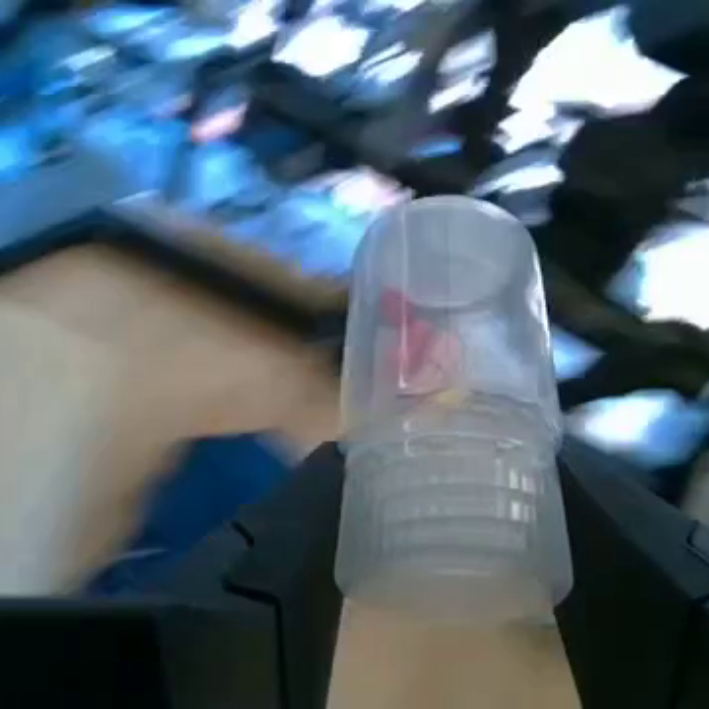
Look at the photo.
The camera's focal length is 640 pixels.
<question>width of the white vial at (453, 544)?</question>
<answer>33 millimeters</answer>
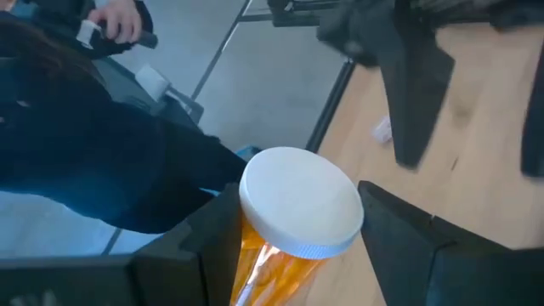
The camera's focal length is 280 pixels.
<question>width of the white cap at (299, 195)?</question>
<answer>42 millimeters</answer>
